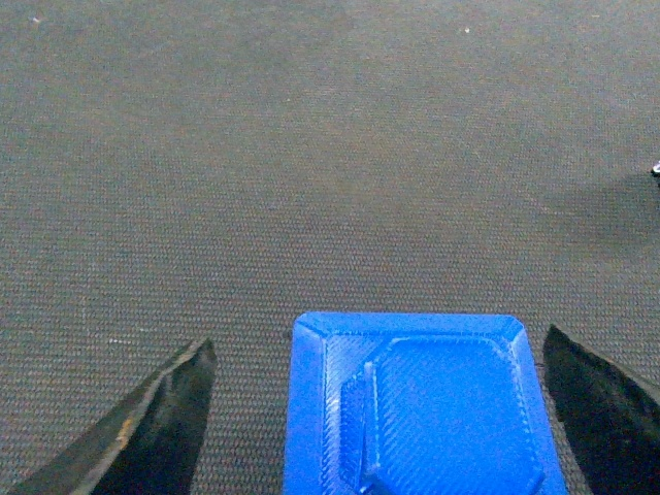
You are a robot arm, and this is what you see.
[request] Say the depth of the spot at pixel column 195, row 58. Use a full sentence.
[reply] From the lens, the spot at pixel column 195, row 58 is about 9.9 in away.
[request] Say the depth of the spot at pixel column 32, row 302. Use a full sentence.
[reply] From the lens, the spot at pixel column 32, row 302 is about 6.1 in away.
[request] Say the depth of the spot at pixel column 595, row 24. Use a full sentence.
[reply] From the lens, the spot at pixel column 595, row 24 is about 11.7 in away.
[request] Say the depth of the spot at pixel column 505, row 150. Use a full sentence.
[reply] From the lens, the spot at pixel column 505, row 150 is about 8.5 in away.
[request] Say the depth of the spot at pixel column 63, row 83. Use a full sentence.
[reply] From the lens, the spot at pixel column 63, row 83 is about 9.1 in away.
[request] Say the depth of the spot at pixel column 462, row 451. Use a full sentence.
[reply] From the lens, the spot at pixel column 462, row 451 is about 2.7 in away.
